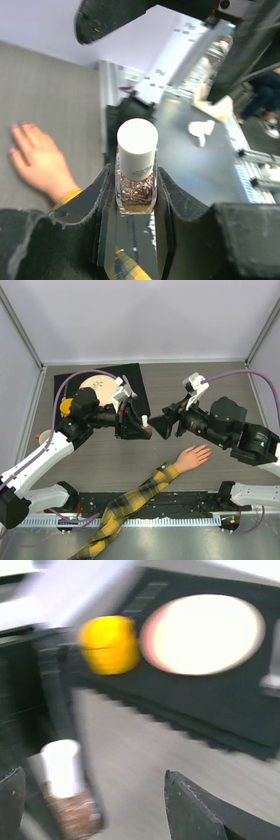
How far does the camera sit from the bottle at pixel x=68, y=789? The bottle at pixel x=68, y=789 is at a depth of 183 millimetres.
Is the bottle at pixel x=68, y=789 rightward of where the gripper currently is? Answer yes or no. no
